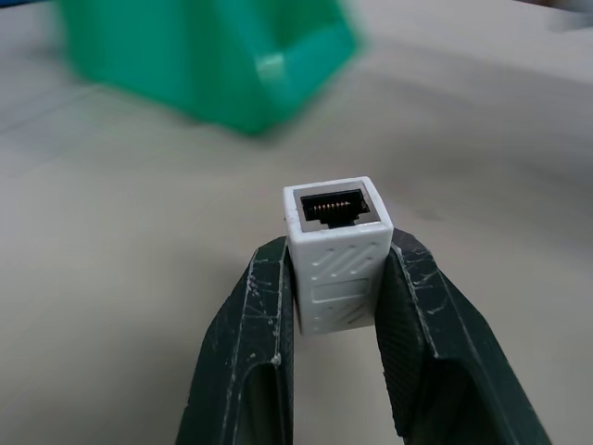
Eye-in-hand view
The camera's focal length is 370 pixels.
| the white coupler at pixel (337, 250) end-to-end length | 3.6 cm. |
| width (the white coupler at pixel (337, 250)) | 2.1 cm. |
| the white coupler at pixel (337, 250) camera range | 7.6 cm. |
